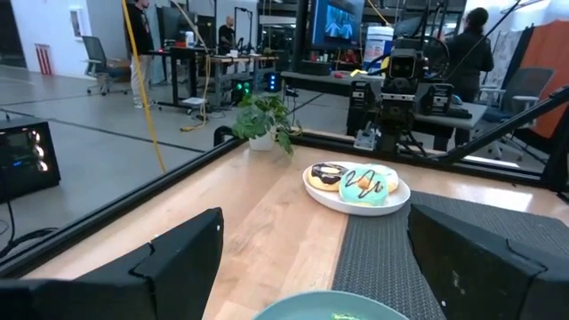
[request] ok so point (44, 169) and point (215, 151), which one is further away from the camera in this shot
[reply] point (44, 169)
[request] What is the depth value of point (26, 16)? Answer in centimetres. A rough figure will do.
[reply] 514 centimeters
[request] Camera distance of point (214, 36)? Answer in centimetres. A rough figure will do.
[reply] 439 centimeters
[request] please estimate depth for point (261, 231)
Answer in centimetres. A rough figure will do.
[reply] 42 centimeters
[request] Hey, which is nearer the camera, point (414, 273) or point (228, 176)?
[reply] point (414, 273)
